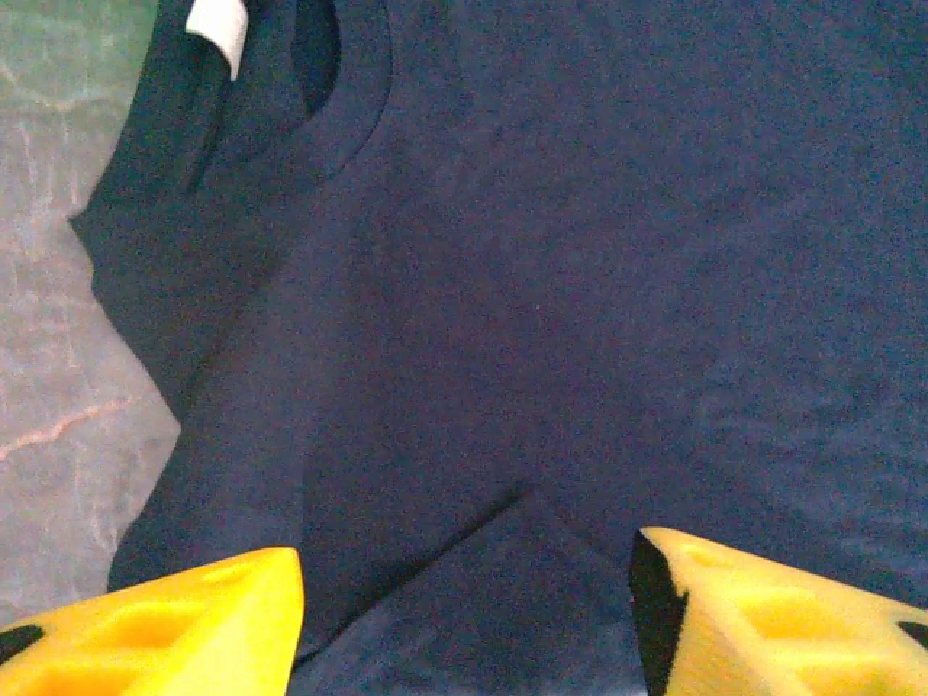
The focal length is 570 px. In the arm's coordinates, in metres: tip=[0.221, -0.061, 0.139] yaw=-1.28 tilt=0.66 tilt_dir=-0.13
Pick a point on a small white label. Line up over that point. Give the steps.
Small white label: pixel (224, 22)
Where the gripper would land: (366, 488)
Gap right in the picture ≈ -0.058 m
Gap up in the picture ≈ 0.176 m
Picture right, in the arm's axes = (cos(yaw), sin(yaw)) = (cos(-1.28), sin(-1.28)) = (0.287, -0.958)
Picture up, in the arm's axes = (-sin(yaw), cos(yaw)) = (0.958, 0.287)
Move = gap right * picture right + gap up * picture up = -0.058 * (0.287, -0.958) + 0.176 * (0.958, 0.287) = (0.152, 0.106) m
Target = tip + move = (0.221, -0.061) + (0.152, 0.106) = (0.373, 0.045) m
Distance to move = sqrt(0.152^2 + 0.106^2) = 0.185 m
Lined up to begin with (within 0.02 m)? 0.185 >= 0.02, so no
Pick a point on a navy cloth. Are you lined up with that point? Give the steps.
Navy cloth: pixel (487, 289)
Where the gripper would land: (366, 488)
Gap right in the picture ≈ 0.050 m
Gap up in the picture ≈ 0.081 m
Picture right, in the arm's axes = (cos(yaw), sin(yaw)) = (cos(-1.28), sin(-1.28)) = (0.287, -0.958)
Picture up, in the arm's axes = (-sin(yaw), cos(yaw)) = (0.958, 0.287)
Move = gap right * picture right + gap up * picture up = 0.050 * (0.287, -0.958) + 0.081 * (0.958, 0.287) = (0.092, -0.025) m
Target = tip + move = (0.221, -0.061) + (0.092, -0.025) = (0.313, -0.086) m
Distance to move = sqrt(0.092^2 + (-0.025)^2) = 0.095 m
Lined up (within 0.02 m)? 0.095 >= 0.02, so no
